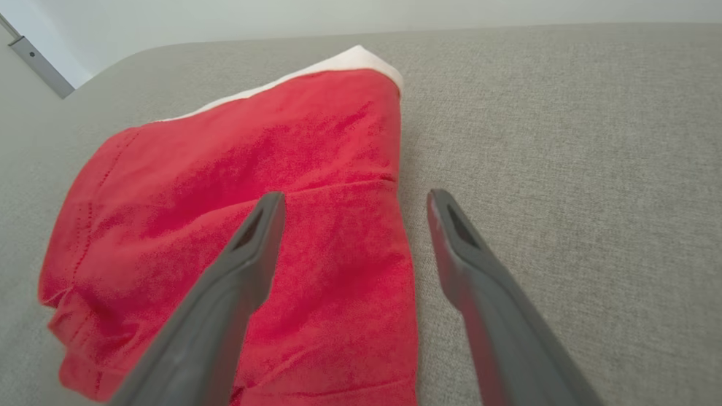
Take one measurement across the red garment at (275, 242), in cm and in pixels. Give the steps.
Physical span: about 16.2 cm
Opposite edges: (44, 258), (405, 234)
Apparent span = sqrt((405 - 44)^2 + (258 - 234)^2) = 362 px
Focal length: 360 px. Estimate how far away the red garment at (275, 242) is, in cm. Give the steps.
Depth = focal length * physical span / apparent span = 360 * 16.2 / 362 = 16.1 cm
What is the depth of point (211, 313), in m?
0.070
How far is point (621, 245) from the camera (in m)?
0.149
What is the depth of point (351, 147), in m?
0.159
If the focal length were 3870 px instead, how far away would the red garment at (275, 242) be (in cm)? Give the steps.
Depth = focal length * physical span / apparent span = 3870 * 16.2 / 362 = 173.2 cm
